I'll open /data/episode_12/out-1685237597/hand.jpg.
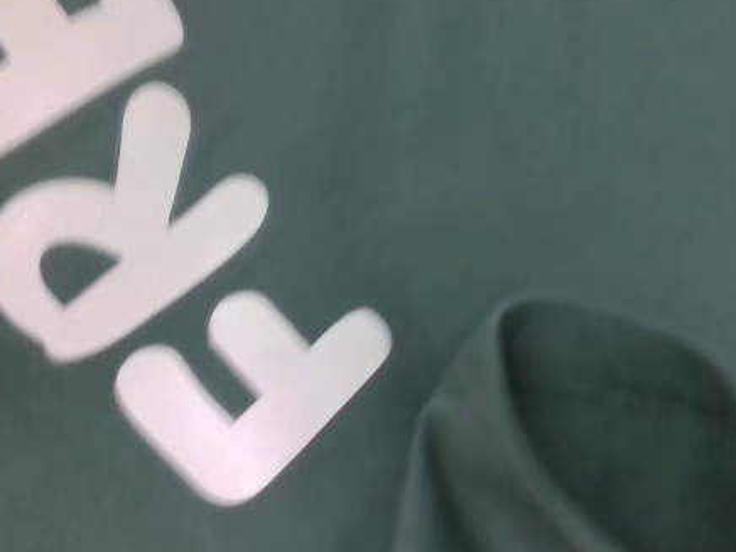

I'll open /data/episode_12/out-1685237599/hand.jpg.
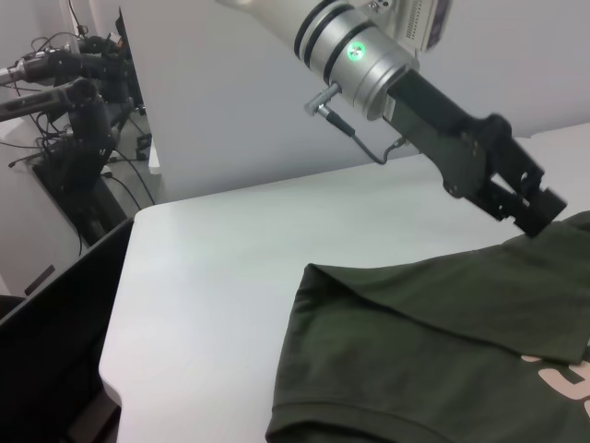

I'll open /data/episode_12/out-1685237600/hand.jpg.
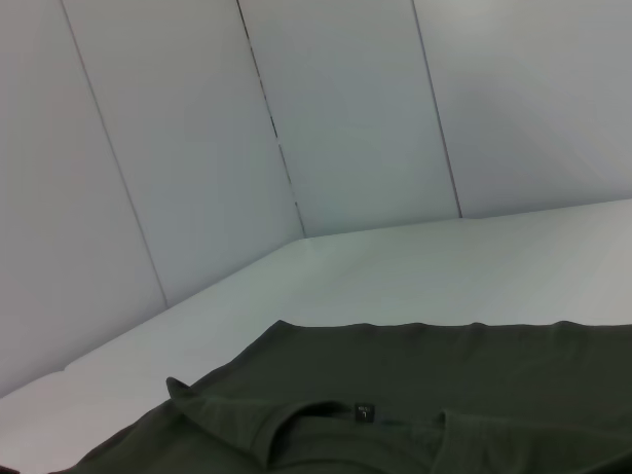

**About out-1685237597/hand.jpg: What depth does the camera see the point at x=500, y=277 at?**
8.6 in or so.

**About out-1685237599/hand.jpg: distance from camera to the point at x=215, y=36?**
Close to 29.9 in.

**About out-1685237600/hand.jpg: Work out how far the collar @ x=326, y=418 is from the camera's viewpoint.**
Its depth is about 19.9 in.

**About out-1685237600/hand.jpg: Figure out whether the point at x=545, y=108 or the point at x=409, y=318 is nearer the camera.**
Looks like the point at x=409, y=318.

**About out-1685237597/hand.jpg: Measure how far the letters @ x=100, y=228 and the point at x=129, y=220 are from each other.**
0.2 in

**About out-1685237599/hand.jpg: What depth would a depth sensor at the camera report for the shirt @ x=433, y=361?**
The shirt @ x=433, y=361 sits about 15.8 in away.

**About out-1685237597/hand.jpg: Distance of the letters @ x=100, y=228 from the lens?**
Close to 7.8 in.

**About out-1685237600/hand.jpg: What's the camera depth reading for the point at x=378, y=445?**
The camera is 18.6 in from the point at x=378, y=445.

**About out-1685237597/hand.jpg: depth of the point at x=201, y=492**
It's roughly 7.8 in from the lens.

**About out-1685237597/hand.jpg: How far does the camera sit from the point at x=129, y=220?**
About 7.9 in from the camera.

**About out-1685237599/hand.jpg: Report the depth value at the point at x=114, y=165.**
It's about 73.5 in away.

